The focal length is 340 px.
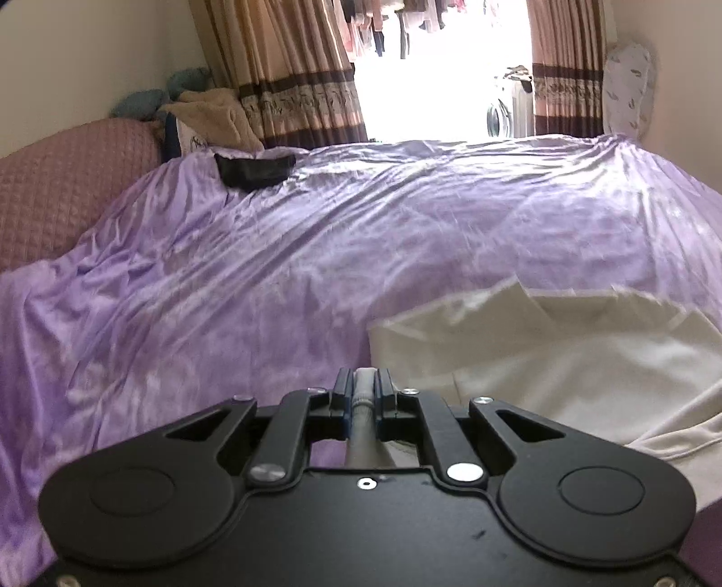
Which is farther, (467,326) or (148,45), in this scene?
(148,45)

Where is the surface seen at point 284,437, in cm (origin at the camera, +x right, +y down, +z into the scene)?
(-2.0, 3.4, 7.3)

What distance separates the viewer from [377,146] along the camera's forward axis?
1208 mm

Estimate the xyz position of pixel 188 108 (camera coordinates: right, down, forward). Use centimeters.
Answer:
(-86.1, -88.8, 125.7)

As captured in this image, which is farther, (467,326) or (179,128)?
(179,128)

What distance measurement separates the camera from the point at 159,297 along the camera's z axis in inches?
21.75

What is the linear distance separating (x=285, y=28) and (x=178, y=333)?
157.2 cm

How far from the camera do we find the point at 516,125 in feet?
6.354

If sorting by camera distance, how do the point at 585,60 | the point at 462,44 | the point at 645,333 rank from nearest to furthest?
the point at 645,333, the point at 585,60, the point at 462,44

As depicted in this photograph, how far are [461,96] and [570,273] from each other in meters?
2.314

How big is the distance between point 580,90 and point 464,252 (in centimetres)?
173.0

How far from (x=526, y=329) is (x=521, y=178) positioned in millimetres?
607

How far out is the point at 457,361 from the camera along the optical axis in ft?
1.220

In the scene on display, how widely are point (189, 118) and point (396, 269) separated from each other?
137.8cm

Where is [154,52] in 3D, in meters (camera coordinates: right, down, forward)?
(-1.215, -1.366, 1.228)

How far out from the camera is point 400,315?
1.460 ft

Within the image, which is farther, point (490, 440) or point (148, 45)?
point (148, 45)

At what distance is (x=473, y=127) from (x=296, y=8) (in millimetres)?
1636

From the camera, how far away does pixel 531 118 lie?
5.775 ft

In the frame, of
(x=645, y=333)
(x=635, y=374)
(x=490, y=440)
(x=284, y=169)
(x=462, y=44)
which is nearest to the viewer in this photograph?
(x=490, y=440)

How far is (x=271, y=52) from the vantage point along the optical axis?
1.318m

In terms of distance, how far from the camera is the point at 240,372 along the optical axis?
1.325 ft

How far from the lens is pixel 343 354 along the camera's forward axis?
409 mm
